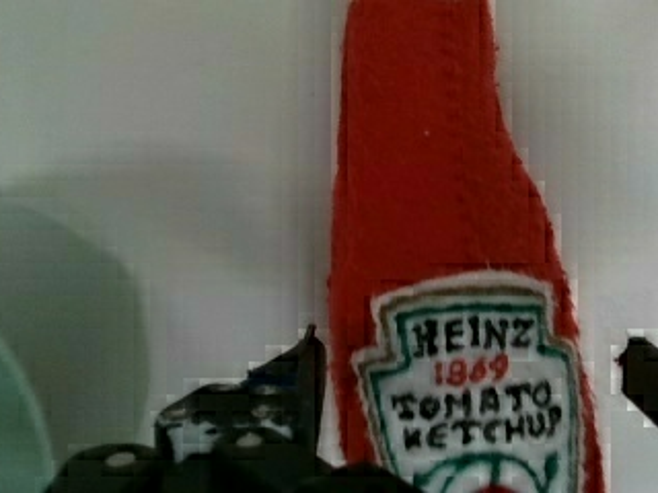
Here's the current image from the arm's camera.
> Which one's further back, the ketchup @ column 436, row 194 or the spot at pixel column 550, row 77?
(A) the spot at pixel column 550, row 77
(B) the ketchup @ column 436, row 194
A
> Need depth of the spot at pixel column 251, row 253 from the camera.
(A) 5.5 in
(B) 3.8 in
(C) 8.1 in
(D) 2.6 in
C
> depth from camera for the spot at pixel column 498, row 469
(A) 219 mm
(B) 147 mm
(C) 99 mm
B
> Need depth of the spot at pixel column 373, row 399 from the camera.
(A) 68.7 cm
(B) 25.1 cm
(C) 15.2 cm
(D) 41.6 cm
C
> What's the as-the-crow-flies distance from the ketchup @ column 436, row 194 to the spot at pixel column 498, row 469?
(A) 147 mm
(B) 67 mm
B
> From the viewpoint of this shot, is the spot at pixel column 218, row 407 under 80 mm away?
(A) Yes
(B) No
B
